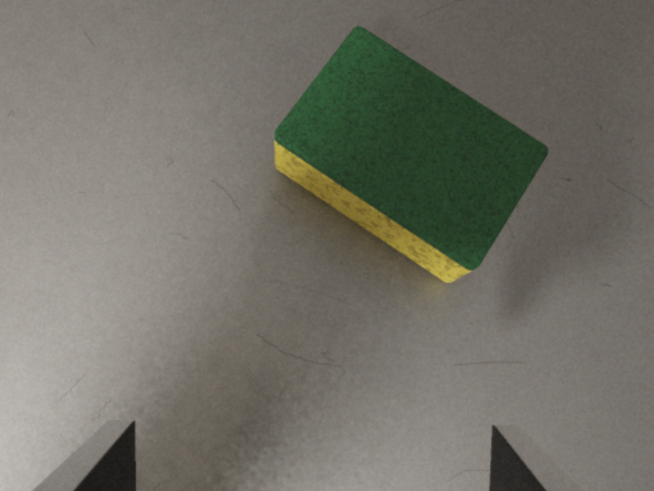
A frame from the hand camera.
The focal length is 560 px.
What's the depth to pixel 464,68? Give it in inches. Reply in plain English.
About 11.2 in.

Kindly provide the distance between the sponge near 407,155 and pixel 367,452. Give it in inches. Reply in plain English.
Roughly 5.0 in in a straight line.

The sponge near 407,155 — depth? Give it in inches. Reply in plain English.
It's roughly 9.1 in from the lens.

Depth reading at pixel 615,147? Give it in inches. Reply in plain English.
It's 11.1 in away.

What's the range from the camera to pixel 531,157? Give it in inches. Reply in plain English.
9.2 in, roughly.

